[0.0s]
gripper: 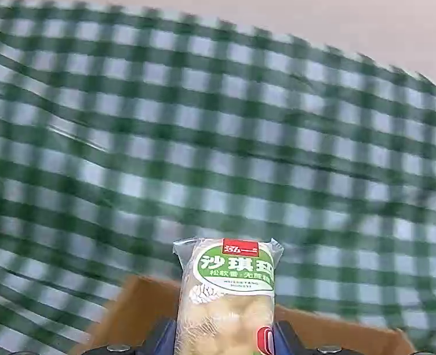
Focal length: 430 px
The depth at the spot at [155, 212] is 23.4 in.
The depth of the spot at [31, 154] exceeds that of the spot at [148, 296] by 7.2 in.
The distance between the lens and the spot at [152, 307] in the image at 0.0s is 15.4 in.
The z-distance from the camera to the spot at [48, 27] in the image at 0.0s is 24.8 in.
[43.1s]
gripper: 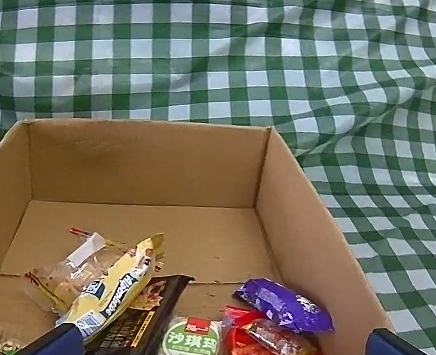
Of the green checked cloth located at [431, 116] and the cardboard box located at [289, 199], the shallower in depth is the cardboard box.
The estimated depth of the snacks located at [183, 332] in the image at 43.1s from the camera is 11.2 in.
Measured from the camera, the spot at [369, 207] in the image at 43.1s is 23.1 in away.
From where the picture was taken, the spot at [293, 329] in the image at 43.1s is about 11.3 in away.
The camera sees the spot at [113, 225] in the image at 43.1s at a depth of 17.3 in.
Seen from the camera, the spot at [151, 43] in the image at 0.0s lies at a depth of 25.1 in.
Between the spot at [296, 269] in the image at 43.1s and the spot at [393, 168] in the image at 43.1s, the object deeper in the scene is the spot at [393, 168] in the image at 43.1s.
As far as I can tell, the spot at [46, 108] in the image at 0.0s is 23.0 in from the camera.
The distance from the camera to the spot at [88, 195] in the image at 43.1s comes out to 18.5 in.
